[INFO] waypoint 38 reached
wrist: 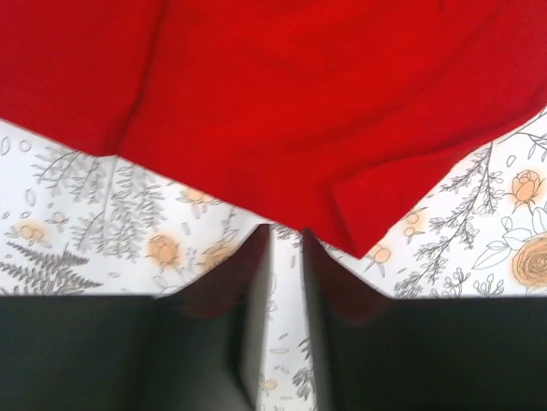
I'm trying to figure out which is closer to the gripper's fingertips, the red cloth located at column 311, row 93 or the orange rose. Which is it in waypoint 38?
the red cloth

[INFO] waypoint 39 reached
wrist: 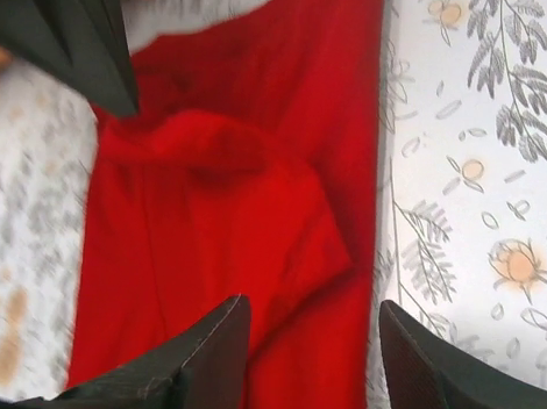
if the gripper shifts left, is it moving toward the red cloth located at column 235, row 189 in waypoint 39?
yes

